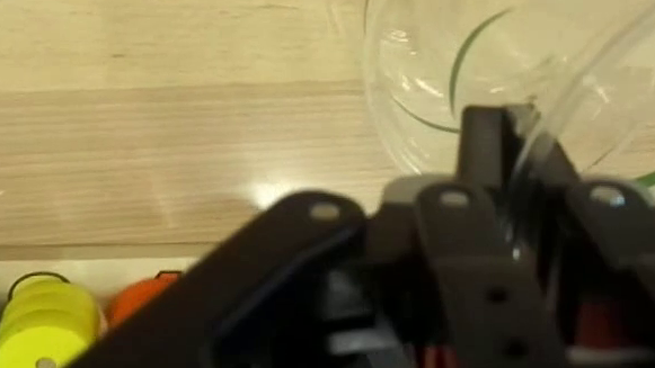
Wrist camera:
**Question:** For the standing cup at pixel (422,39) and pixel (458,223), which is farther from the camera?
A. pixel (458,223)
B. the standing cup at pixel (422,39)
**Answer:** B. the standing cup at pixel (422,39)

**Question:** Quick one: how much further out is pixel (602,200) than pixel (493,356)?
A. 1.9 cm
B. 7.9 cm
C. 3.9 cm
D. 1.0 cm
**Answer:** C. 3.9 cm

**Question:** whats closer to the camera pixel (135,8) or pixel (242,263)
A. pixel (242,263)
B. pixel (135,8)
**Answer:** A. pixel (242,263)

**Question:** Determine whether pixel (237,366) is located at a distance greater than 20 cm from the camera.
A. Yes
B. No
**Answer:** B. No

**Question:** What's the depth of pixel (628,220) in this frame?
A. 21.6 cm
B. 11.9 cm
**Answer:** B. 11.9 cm

